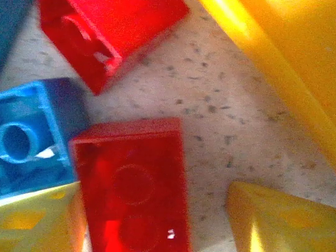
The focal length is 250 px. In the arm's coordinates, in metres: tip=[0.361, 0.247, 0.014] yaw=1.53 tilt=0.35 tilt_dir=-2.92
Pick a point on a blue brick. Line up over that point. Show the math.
Blue brick: at (10, 146)
Going straight down, the gripper lands at: (158, 194)
Offset right in the picture ≈ -0.045 m
Offset up in the picture ≈ 0.023 m
Picture right, in the arm's axes = (cos(yaw), sin(yaw)) = (cos(1.53), sin(1.53)) = (0.041, 0.999)
Picture up, in the arm's axes = (-sin(yaw), cos(yaw)) = (-0.999, 0.041)
Move = offset right × picture right + offset up × picture up = -0.045 × (0.041, 0.999) + 0.023 × (-0.999, 0.041) = (-0.025, -0.044) m
New position = tip + move = (0.361, 0.247) + (-0.025, -0.044) = (0.336, 0.203) m
Distance to move = √((-0.025)² + (-0.044)²) = 0.051 m
Lined up to begin with (within 0.02 m)? 0.051 ≥ 0.02, so no
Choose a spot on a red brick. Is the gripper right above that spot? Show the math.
Red brick: at (131, 183)
Going straight down, the gripper lands at: (158, 194)
Offset right in the picture ≈ -0.007 m
Offset up in the picture ≈ 0.013 m
Picture right, in the arm's axes = (cos(yaw), sin(yaw)) = (cos(1.53), sin(1.53)) = (0.041, 0.999)
Picture up, in the arm's axes = (-sin(yaw), cos(yaw)) = (-0.999, 0.041)
Move = offset right × picture right + offset up × picture up = -0.007 × (0.041, 0.999) + 0.013 × (-0.999, 0.041) = (-0.013, -0.006) m
New position = tip + move = (0.361, 0.247) + (-0.013, -0.006) = (0.348, 0.241) m
Distance to move = √((-0.013)² + (-0.006)²) = 0.014 m
Lined up (within 0.02 m)? 0.014 < 0.02, so yes
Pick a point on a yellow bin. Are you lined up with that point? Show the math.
Yellow bin: at (305, 45)
Going straight down, the gripper lands at: (158, 194)
Offset right in the picture ≈ 0.046 m
Offset up in the picture ≈ 0.054 m
Picture right, in the arm's axes = (cos(yaw), sin(yaw)) = (cos(1.53), sin(1.53)) = (0.041, 0.999)
Picture up, in the arm's axes = (-sin(yaw), cos(yaw)) = (-0.999, 0.041)
Move = offset right × picture right + offset up × picture up = 0.046 × (0.041, 0.999) + 0.054 × (-0.999, 0.041) = (-0.052, 0.048) m
New position = tip + move = (0.361, 0.247) + (-0.052, 0.048) = (0.309, 0.295) m
Distance to move = √((-0.052)² + 0.048²) = 0.071 m
Lined up (within 0.02 m)? 0.071 ≥ 0.02, so no
